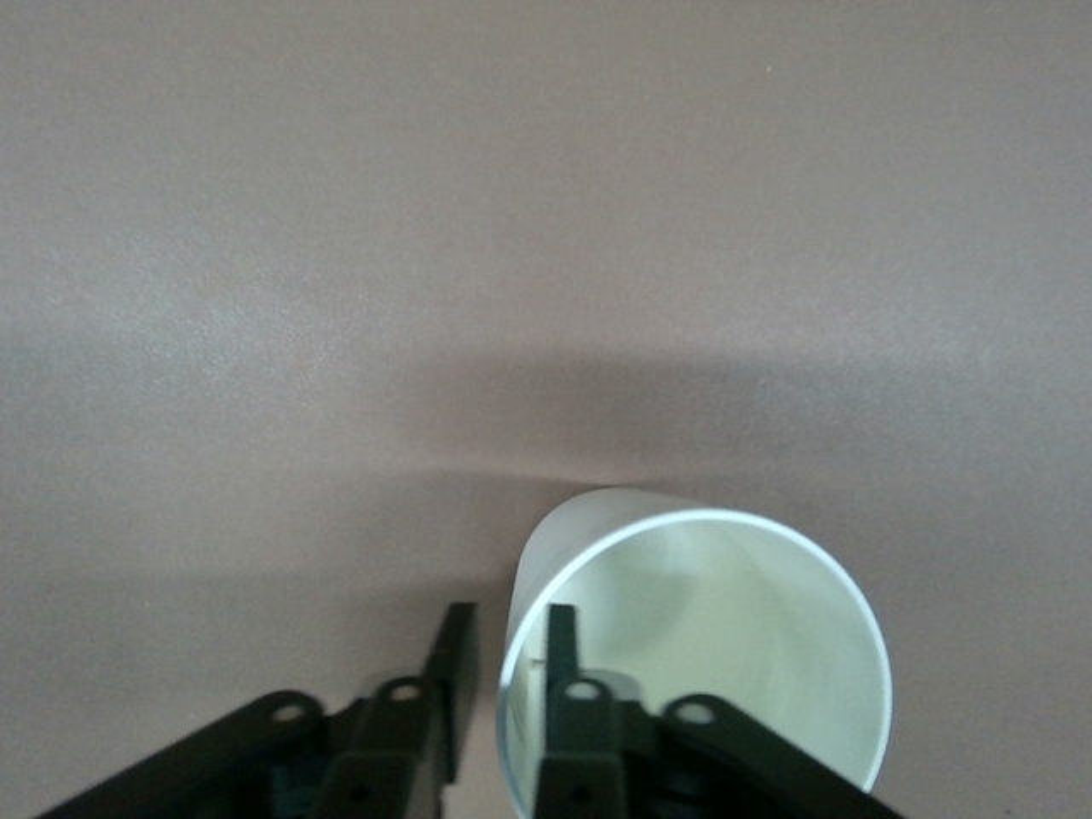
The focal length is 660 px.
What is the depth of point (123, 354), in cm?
18.4
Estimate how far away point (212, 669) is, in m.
0.19
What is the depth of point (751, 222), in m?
0.20
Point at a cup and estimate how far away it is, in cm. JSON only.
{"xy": [700, 598], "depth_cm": 19.9}
